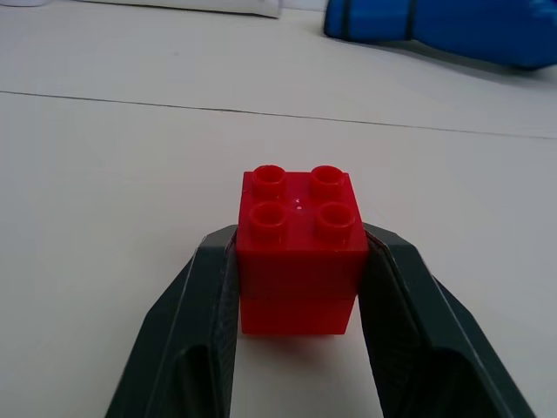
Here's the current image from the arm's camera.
How much distance lies between point <225, 378> and the red cube at <299, 252>, point to point?
Answer: 2.9 cm
What is the distance between the camera and the red cube at <299, 252>?
Answer: 7.6 cm
What's the depth to point <341, 19>?
Answer: 36.3 cm
Along the viewing direction, how far away is point <360, 264>?
Answer: 7.9 cm
Report the depth value at point <445, 299>.
Answer: 6.1 cm
